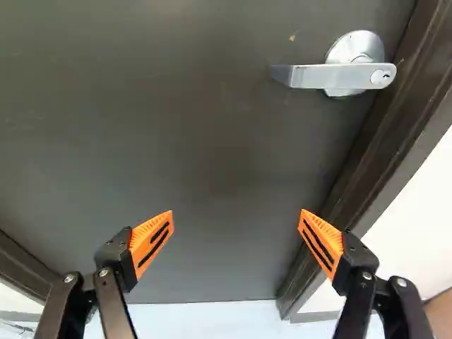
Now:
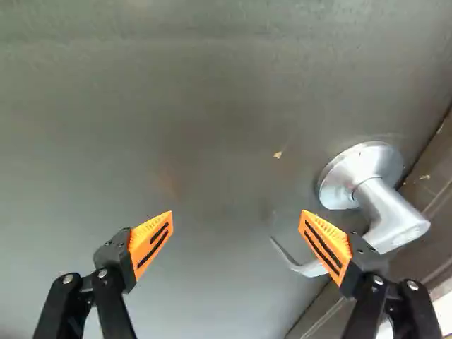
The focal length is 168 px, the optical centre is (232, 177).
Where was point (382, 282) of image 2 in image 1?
on the gripper
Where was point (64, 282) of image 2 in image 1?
on the gripper
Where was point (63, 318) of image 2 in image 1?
on the gripper
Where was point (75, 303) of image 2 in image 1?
on the gripper
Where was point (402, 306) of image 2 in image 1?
on the gripper
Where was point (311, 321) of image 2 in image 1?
hidden
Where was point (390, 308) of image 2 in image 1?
on the gripper
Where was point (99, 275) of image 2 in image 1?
on the gripper
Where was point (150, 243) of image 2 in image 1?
on the gripper
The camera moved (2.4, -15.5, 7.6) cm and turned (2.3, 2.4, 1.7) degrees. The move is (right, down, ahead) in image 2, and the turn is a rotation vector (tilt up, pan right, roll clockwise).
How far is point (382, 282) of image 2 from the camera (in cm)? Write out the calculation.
In image 1: it moves with the camera, so can't triangulate
Estimated depth ≈ 9.9 cm
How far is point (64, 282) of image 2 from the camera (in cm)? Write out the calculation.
In image 1: it moves with the camera, so can't triangulate
Estimated depth ≈ 9.6 cm
